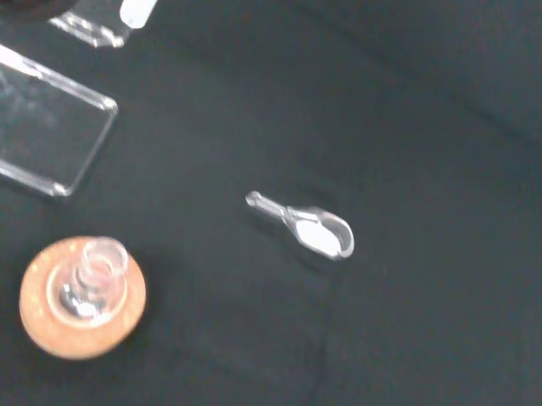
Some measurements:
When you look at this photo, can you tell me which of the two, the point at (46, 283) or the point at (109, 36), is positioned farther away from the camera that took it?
point at (109, 36)

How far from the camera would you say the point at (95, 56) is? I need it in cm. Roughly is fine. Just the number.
49

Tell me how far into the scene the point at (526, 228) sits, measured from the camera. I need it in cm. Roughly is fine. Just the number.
64

